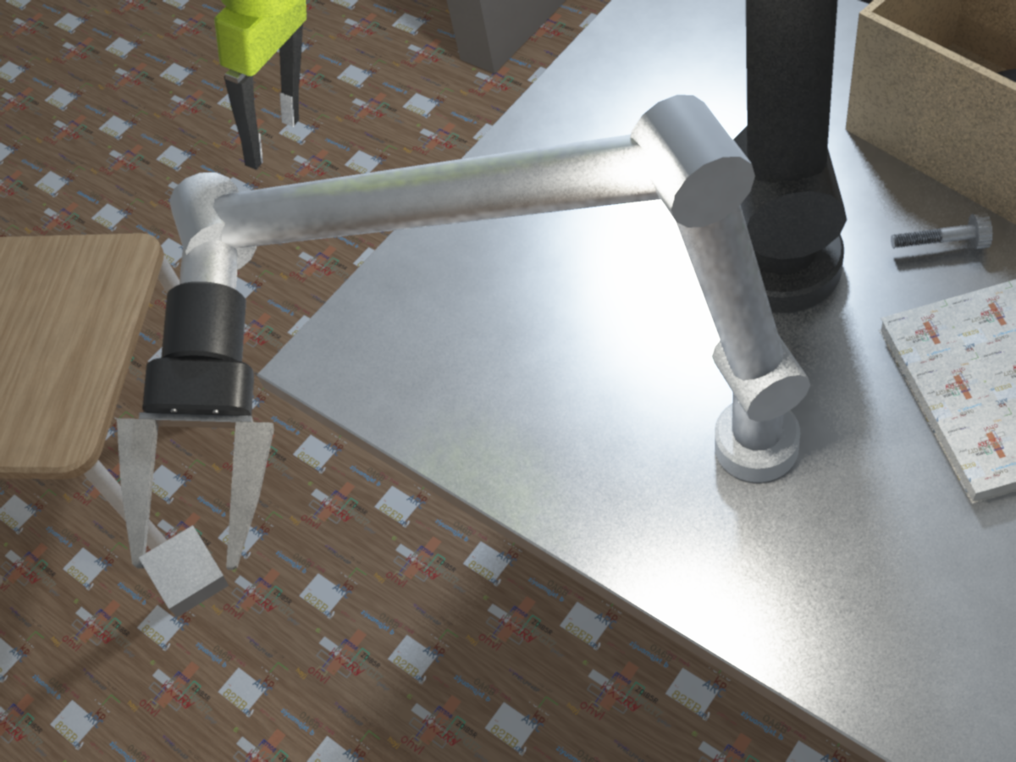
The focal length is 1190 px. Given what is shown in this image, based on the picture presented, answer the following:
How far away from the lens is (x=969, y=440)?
1.13 m

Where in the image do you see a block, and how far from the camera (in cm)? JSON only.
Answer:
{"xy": [184, 571], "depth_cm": 94.1}

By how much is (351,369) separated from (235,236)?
31.1 cm

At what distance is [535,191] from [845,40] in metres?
0.80

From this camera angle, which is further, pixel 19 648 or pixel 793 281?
pixel 19 648

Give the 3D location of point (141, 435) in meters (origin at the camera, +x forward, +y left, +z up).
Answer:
(0.987, 0.303, -0.045)

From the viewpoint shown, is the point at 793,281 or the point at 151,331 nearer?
the point at 793,281

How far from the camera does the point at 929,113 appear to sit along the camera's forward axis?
1.28m

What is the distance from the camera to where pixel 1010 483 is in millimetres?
1109

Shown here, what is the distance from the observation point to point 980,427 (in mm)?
1138

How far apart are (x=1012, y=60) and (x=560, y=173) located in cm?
81.6

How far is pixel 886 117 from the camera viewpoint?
1337 mm

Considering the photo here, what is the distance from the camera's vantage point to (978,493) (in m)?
1.11

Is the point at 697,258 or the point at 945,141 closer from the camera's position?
the point at 697,258

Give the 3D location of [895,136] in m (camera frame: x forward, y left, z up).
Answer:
(1.347, -0.437, 0.276)

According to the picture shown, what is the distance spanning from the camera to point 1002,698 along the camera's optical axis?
1.02 meters

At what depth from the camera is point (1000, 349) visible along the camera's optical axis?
3.882 ft

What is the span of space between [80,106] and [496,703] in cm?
179.9
